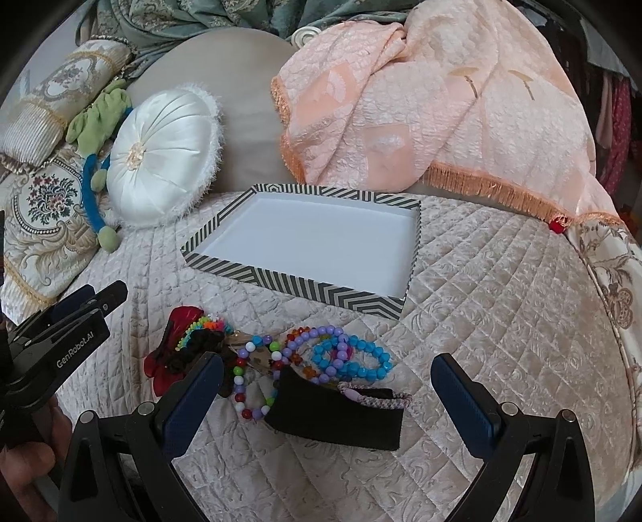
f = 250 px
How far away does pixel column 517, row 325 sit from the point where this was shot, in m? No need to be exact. About 0.24 meters
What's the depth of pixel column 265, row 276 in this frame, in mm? About 292 millimeters
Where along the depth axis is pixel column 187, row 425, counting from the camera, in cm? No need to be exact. About 7 centimeters
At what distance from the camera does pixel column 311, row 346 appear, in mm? About 250 millimeters
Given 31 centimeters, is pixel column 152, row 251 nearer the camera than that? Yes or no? No
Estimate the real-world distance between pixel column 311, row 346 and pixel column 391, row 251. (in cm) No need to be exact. About 18 centimeters
